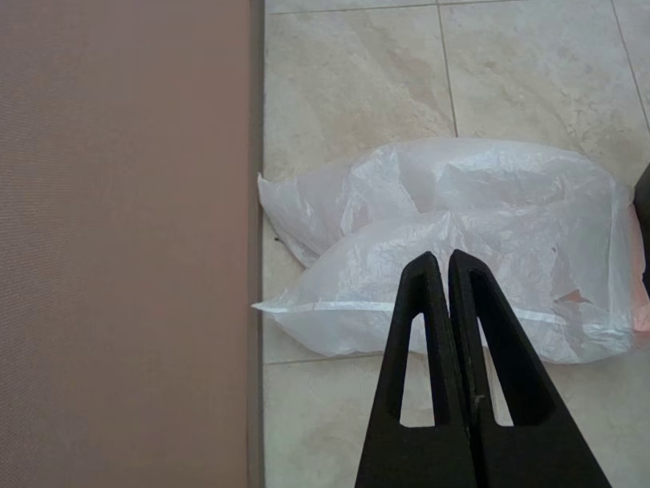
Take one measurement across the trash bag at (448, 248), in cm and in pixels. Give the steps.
True size: about 45.5 cm
Opposite edges: (285, 243), (642, 254)
Size in pixels = sqrt((642 - 285)^2 + (254 - 243)^2) = 357 px
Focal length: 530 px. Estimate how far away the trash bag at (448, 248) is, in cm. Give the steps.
Depth = focal length * true size / size in pixels = 530 * 45.5 / 357 = 67.5 cm
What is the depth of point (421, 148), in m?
0.715
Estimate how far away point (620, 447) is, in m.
0.673
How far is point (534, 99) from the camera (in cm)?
88.4
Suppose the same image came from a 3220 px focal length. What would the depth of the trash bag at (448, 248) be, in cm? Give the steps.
Depth = focal length * true size / size in pixels = 3220 * 45.5 / 357 = 410.4 cm
